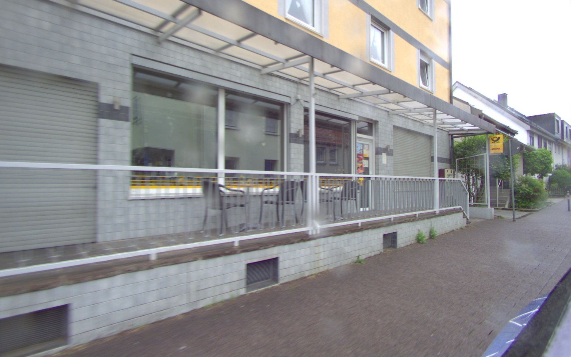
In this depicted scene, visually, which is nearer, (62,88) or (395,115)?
(62,88)

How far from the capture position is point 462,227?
334 inches

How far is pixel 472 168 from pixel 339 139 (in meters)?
7.00

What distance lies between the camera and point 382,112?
8661 mm

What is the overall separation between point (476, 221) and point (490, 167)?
2.41 m

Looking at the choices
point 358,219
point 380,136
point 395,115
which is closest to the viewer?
point 358,219

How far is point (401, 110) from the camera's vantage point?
8633 millimetres

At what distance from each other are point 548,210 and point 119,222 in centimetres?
1818

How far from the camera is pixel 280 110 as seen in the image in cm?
653

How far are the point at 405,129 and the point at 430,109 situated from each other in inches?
71.4

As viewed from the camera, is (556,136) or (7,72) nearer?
(7,72)

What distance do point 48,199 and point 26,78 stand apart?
4.61ft

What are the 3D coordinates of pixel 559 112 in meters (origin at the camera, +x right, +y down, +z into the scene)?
(34.62, -7.50, 36.84)

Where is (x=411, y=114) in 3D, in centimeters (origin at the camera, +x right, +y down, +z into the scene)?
(434, -196, 985)

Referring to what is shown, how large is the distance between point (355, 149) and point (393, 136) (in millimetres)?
1961

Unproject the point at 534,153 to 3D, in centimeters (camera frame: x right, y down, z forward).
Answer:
(1669, -137, 1947)

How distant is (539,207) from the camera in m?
14.8

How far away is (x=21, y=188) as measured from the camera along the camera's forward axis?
11.4 ft

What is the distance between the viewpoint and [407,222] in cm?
644

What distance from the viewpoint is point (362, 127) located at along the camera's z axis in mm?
9189

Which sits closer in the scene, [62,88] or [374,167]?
[62,88]

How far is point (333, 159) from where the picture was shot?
27.6 ft

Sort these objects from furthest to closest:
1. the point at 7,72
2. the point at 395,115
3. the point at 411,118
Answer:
the point at 411,118
the point at 395,115
the point at 7,72
